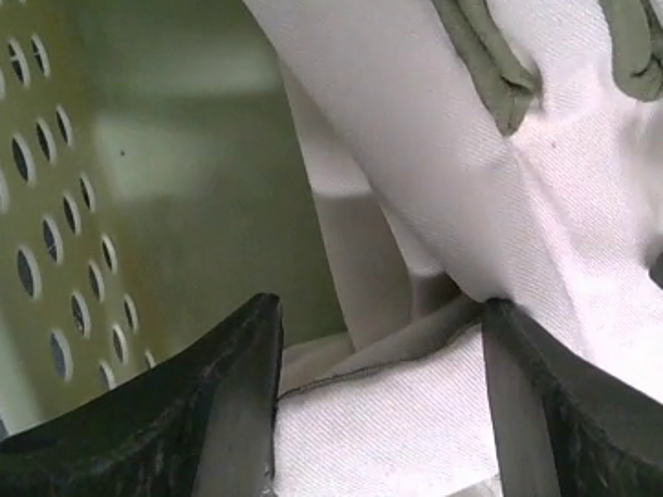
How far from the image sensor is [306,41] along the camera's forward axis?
0.384 feet

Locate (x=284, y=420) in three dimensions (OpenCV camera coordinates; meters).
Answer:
(-0.009, 0.034, 0.144)

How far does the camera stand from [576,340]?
5.93 inches

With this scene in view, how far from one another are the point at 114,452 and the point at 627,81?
0.107 metres

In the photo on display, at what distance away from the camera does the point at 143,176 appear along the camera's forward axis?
18.1 cm

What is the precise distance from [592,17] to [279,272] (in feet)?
0.350

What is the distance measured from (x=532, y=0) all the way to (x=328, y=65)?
0.117ft

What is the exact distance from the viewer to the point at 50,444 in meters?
0.075

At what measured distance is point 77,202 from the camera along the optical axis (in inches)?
6.21

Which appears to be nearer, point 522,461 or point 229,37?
point 522,461

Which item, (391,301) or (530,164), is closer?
(530,164)

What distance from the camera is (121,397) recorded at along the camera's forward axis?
9.4 centimetres

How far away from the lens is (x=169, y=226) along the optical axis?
185 mm

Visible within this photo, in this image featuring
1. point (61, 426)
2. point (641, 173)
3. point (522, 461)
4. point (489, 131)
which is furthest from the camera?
point (641, 173)

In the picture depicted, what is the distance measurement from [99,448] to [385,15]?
0.258ft

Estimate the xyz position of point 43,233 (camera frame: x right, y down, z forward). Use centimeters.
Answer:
(-5.4, -0.3, 13.9)

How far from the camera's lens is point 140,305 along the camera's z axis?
0.184 meters

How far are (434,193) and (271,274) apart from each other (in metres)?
0.076

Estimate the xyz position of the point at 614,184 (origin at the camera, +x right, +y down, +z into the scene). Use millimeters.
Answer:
(59, -13, 146)

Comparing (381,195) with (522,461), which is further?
(381,195)

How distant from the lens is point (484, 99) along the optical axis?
124mm

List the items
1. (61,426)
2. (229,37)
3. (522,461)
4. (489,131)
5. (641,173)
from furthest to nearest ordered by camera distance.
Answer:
1. (229,37)
2. (641,173)
3. (489,131)
4. (522,461)
5. (61,426)

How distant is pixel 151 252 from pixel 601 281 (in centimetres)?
11.1
